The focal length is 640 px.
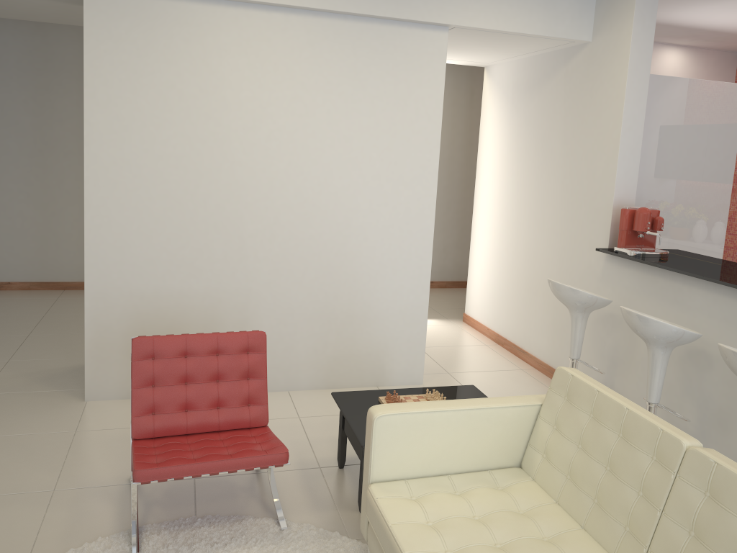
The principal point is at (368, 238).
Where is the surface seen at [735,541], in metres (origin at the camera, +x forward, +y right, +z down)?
(1.87, 1.08, 0.89)

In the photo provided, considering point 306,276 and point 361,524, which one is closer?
point 361,524

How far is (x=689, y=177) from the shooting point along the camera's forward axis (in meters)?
5.04

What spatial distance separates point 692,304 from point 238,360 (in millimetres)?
2759

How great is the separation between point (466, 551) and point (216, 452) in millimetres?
1291

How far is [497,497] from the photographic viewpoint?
2.62 meters

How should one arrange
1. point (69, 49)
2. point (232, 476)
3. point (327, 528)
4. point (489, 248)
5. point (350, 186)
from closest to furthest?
point (327, 528), point (232, 476), point (350, 186), point (489, 248), point (69, 49)

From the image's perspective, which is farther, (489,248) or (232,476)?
(489,248)

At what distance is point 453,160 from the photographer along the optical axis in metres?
8.57

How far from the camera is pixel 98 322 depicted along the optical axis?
4342 millimetres

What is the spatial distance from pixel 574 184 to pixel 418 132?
1.39 meters

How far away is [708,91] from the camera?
196 inches

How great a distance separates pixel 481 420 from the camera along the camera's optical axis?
110 inches

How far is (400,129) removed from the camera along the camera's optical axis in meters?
4.73

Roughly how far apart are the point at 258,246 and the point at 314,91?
3.85 feet

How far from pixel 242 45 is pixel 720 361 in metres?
3.60

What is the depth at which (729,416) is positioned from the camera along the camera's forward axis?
366 centimetres

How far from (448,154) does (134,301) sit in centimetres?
518

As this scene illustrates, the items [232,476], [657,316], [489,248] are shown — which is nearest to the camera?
[232,476]

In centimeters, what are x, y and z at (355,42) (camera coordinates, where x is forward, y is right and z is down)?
(454, -9, -140)

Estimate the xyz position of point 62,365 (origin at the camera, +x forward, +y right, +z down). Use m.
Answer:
(5.05, -2.43, 1.00)

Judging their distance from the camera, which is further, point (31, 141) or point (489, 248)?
point (31, 141)

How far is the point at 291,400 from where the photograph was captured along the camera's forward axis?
462 cm
